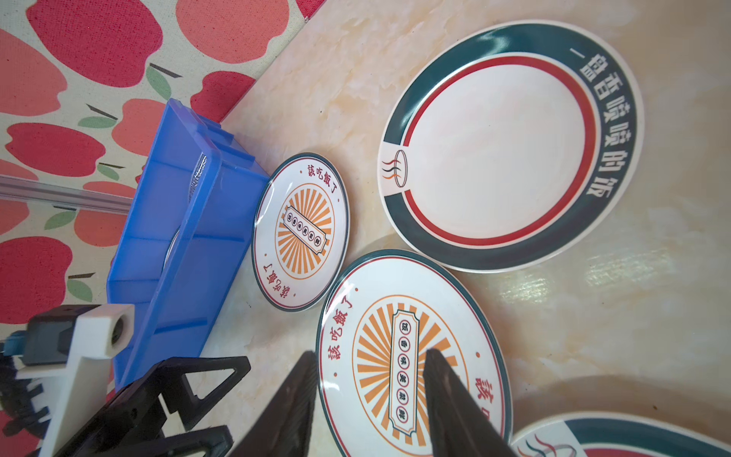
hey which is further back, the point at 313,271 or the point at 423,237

the point at 313,271

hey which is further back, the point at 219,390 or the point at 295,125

the point at 295,125

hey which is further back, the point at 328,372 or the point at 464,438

the point at 328,372

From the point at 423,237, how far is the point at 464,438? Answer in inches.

about 6.4 inches

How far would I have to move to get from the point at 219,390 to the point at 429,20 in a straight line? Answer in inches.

about 16.3 inches

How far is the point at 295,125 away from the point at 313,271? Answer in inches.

about 8.0 inches

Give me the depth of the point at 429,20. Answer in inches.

about 10.3 inches

